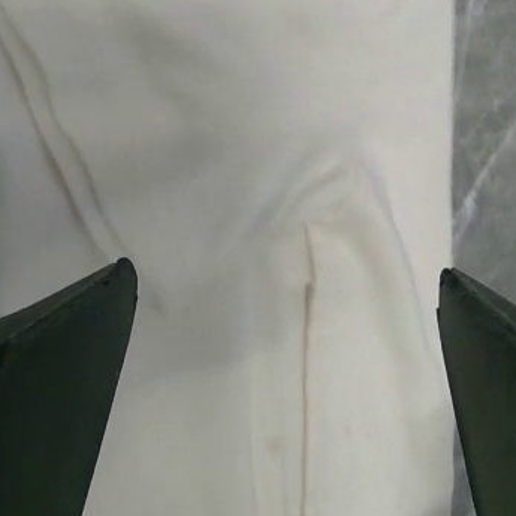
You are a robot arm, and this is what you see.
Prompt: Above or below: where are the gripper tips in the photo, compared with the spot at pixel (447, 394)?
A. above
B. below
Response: A

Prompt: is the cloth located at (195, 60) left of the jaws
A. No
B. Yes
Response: B

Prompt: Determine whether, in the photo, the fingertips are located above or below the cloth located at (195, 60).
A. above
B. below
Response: B

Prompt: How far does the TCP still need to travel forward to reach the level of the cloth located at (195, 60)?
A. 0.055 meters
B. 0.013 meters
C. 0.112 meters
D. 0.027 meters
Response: C

